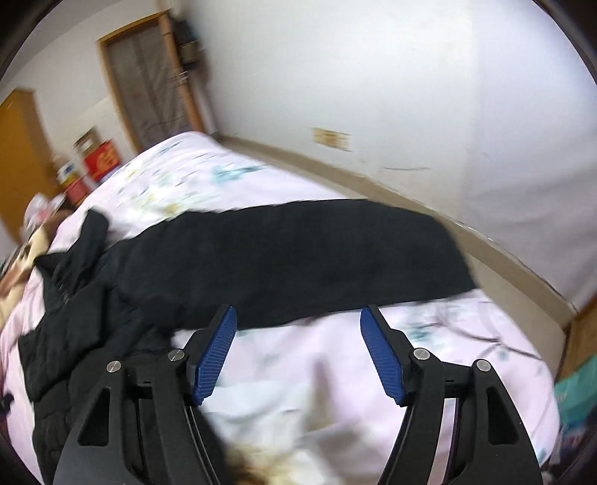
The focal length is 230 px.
Seen from the camera, the spot at pixel 315,383 lies at a depth of 16cm.
The distance from the camera to the spot at pixel 319,275 is 21cm.
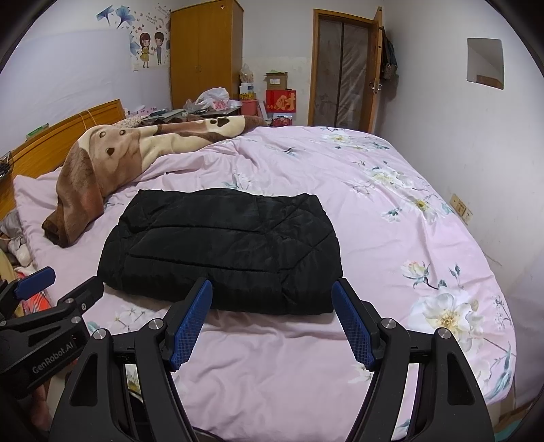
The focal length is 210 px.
Seen from the camera, the spot at pixel 351,367 lies at a depth of 27cm.
The distance from the camera to the spot at pixel 293,249 is 35cm.
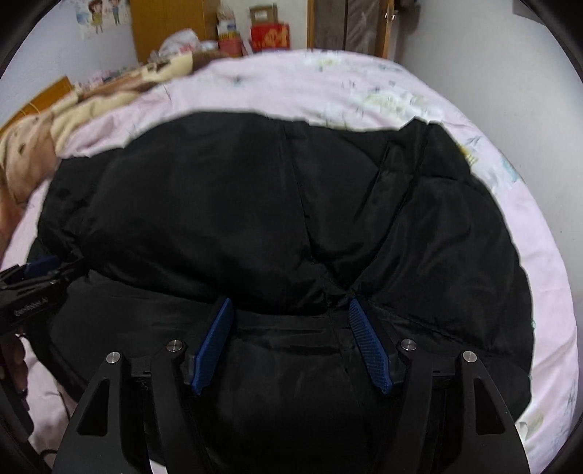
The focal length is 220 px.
Seen from the camera, the spot at pixel 386,110 lies at a depth of 33cm.
The distance from the camera to the spot at pixel 427,109 is 32cm.
